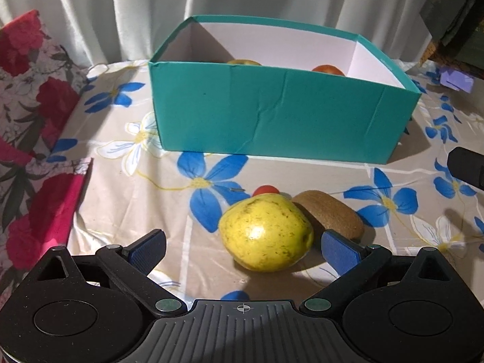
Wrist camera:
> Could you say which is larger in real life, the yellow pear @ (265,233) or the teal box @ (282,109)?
The teal box
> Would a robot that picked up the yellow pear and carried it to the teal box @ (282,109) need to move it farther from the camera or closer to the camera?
Farther
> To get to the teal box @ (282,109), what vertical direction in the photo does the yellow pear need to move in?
Up
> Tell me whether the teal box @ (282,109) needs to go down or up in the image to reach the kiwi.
Down
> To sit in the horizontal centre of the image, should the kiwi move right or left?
Left
